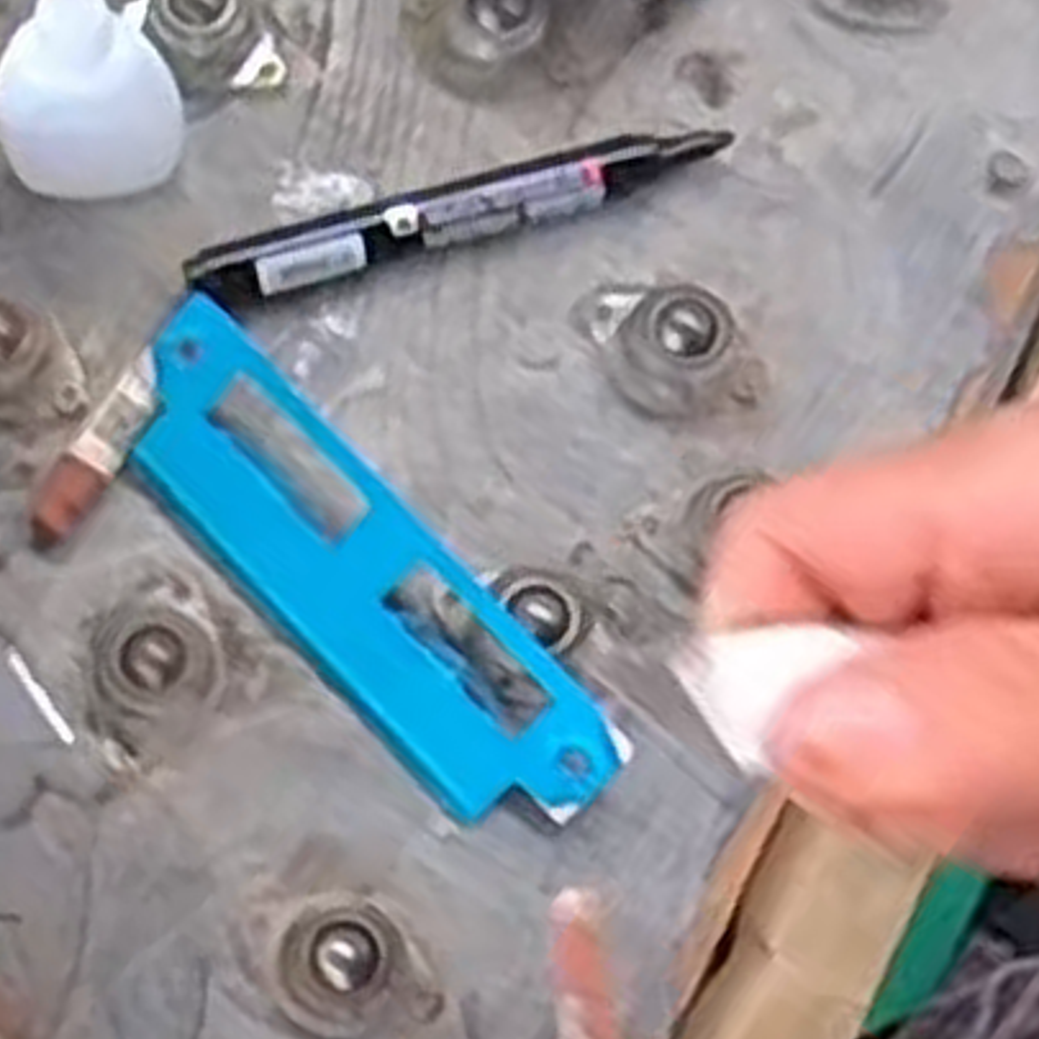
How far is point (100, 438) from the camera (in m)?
0.44
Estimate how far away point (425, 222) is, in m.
0.46
